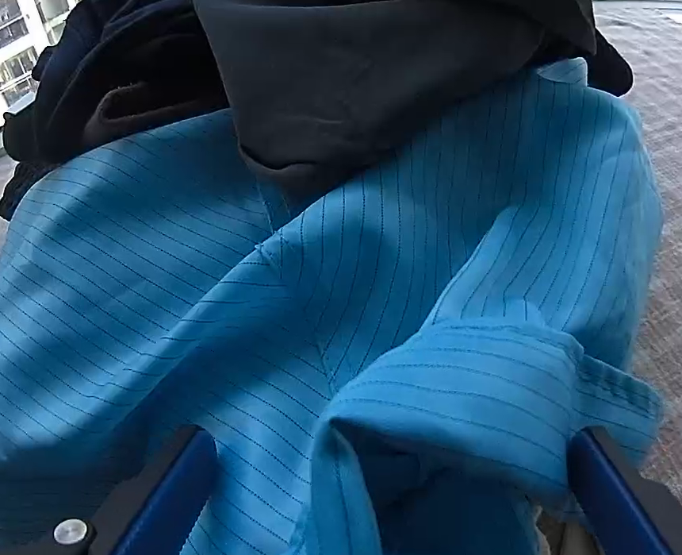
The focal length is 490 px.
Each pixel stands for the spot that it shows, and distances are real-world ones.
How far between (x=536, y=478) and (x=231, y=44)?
0.497 feet

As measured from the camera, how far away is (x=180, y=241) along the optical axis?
5.99 inches

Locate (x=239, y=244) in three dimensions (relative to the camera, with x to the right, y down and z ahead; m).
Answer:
(-0.032, -0.011, 0.153)

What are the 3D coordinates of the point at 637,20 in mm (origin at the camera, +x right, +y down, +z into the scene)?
(465, -426, 607)

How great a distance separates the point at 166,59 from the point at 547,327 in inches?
6.06

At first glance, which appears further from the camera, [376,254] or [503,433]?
[376,254]

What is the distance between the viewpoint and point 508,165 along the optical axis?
0.144 metres

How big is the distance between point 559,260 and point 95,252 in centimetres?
14.3

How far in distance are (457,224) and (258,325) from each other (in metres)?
0.064

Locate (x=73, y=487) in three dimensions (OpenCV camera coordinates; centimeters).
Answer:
(-8.8, 6.5, 13.0)

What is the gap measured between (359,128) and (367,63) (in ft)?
0.071

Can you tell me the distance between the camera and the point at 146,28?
0.156 m

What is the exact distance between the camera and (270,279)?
0.412 ft

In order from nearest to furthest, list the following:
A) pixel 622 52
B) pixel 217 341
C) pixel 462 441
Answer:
pixel 462 441 → pixel 217 341 → pixel 622 52

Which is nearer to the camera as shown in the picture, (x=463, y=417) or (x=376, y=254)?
(x=463, y=417)

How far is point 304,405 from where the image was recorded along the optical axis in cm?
11.9

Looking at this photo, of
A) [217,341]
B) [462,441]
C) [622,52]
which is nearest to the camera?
[462,441]

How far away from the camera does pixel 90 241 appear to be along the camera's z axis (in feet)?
0.486

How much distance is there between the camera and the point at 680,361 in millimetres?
250

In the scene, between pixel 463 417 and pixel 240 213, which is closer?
pixel 463 417

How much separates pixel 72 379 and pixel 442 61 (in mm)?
146

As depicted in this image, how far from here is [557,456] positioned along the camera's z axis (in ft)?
0.303

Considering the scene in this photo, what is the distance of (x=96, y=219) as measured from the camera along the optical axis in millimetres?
150
